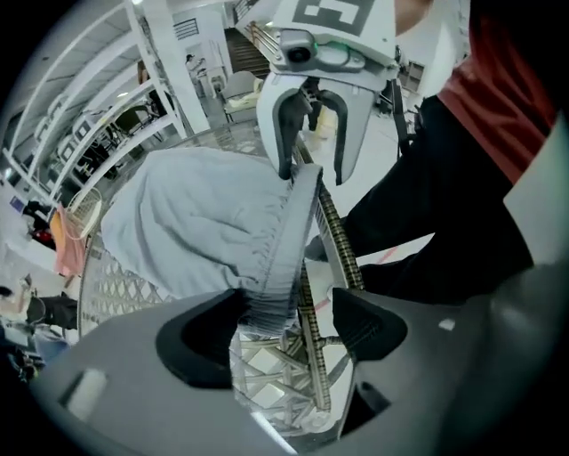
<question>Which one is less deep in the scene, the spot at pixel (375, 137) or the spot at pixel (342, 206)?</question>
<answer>the spot at pixel (342, 206)</answer>
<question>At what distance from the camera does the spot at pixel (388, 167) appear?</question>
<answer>approx. 111.6 centimetres</answer>
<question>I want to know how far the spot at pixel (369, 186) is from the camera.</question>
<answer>approx. 103.6 centimetres</answer>
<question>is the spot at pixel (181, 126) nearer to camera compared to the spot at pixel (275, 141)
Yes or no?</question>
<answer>no</answer>
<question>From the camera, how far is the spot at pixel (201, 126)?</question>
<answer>approx. 134.3 centimetres</answer>
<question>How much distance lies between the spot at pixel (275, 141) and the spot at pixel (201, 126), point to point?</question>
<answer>approx. 200.7 centimetres</answer>
